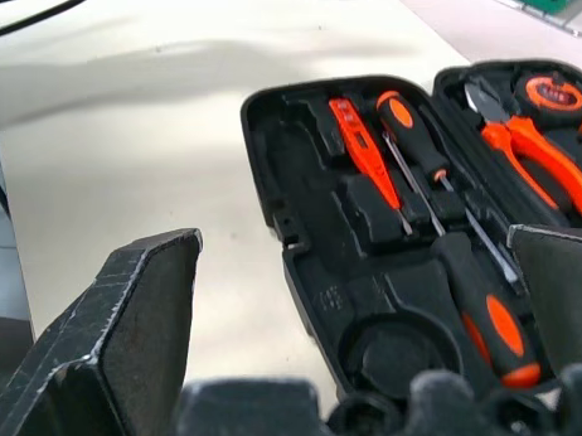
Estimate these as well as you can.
Does the photo show a slim orange screwdriver? (yes/no)
Answer: yes
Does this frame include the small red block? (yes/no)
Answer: no
Is pixel (557,284) nearer to the point the photo was taken from than pixel (474,112)? (yes/no)
Answer: yes
